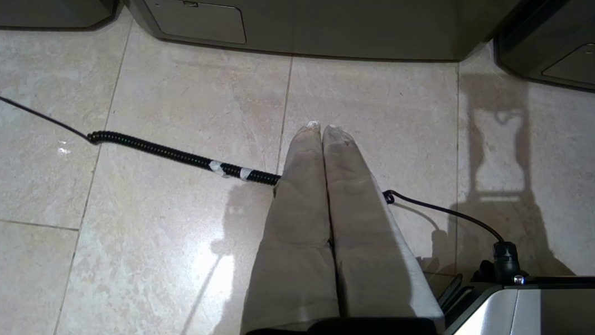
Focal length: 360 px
estimated depth of the spot at pixel x=76, y=315:
60.6 cm.
sensor-to-spot at pixel x=127, y=199 distance:
64.6 cm.
camera depth of the spot at pixel x=428, y=102:
70.5 cm.
viewer distance to the spot at pixel x=193, y=272:
62.6 cm.
the spot at pixel x=127, y=199 distance from the spot at pixel x=139, y=300:
17.4 cm.
